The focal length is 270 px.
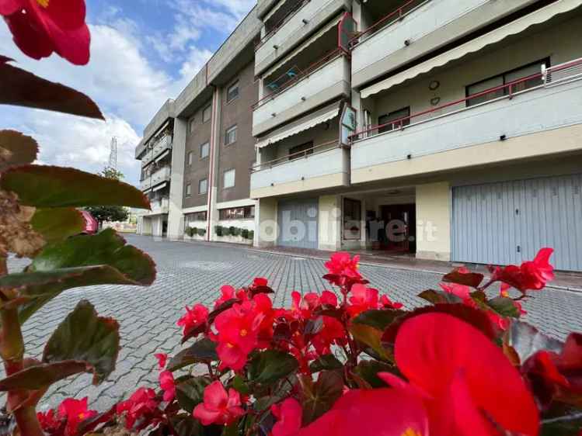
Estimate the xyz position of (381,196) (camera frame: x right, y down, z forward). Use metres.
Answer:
(4.44, -1.05, 13.14)

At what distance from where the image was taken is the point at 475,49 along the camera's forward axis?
708 cm

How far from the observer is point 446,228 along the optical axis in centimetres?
863

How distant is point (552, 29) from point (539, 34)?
0.79 ft

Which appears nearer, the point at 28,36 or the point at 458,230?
the point at 28,36

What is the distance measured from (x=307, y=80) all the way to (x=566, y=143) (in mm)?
8700

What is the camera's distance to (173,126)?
25743mm

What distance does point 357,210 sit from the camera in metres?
13.2

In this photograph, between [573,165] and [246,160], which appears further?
[246,160]

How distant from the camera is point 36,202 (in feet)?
1.08

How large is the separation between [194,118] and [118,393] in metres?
25.3

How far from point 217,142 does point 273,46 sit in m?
8.12

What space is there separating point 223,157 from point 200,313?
19196 mm

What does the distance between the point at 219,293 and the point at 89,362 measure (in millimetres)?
4449

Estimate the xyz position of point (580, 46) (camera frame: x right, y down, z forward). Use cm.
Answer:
(720, -426, 669)

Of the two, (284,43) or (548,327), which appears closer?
(548,327)

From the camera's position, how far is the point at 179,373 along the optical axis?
7.25 ft

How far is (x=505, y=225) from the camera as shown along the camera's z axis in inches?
299

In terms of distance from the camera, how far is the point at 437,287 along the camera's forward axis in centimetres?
513

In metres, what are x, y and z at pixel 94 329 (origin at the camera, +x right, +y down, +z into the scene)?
(-0.33, 0.19, 0.45)

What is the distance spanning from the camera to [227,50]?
59.2ft

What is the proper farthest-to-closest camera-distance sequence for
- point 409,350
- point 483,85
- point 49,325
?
point 483,85 > point 49,325 > point 409,350

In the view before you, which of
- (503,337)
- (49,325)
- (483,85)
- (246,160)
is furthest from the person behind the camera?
(246,160)
